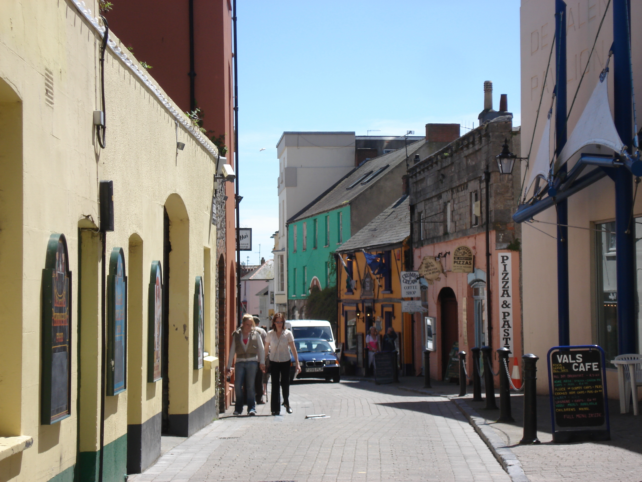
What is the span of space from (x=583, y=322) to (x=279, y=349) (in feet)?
17.5

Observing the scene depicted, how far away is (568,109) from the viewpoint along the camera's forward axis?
1430 centimetres

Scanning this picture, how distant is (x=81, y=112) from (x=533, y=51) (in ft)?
39.6

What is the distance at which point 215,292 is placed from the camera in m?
13.0

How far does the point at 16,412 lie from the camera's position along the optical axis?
15.4 ft

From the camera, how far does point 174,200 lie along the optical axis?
9891 mm

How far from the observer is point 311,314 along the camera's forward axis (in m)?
40.9

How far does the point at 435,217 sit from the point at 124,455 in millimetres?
18718

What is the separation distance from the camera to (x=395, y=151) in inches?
1719

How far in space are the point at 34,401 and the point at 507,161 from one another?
12.2 metres

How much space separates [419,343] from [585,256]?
43.7ft

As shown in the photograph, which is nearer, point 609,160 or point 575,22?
point 609,160

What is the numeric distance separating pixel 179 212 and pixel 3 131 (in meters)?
5.54

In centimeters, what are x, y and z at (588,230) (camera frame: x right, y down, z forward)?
(460, -18, 1349)

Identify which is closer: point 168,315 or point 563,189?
point 168,315

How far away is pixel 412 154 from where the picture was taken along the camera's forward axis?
39.4 meters

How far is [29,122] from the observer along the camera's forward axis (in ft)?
16.0

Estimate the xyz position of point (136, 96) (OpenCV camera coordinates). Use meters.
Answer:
(-1.81, -1.42, 7.70)

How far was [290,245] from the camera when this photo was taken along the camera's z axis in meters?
49.9

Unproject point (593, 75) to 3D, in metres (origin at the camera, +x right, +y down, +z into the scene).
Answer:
(4.63, -2.81, 13.35)

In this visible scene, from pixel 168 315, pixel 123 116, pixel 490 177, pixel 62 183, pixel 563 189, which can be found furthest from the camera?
pixel 490 177

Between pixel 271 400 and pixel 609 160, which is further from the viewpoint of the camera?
pixel 271 400

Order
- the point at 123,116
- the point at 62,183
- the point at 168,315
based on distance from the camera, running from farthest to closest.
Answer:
the point at 168,315 → the point at 123,116 → the point at 62,183
